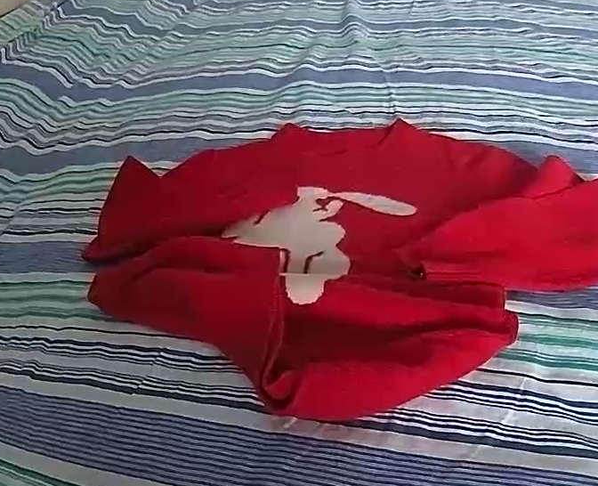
- Can you tell how far the sweater at <346, 268> is from the camera? [cm]
- about 48.9 centimeters
- Check which of the surface at <343, 280> and the surface at <271, 36> is farther from the camera.
- the surface at <271, 36>
- So how far away from us is the surface at <429, 208> in this picture? [cm]
- about 53.4 centimeters
- What's the depth to the surface at <44, 190>? [cm]
- about 75.1 centimeters
- i need the depth for the surface at <97, 249>
[cm]
- about 58.7 centimeters
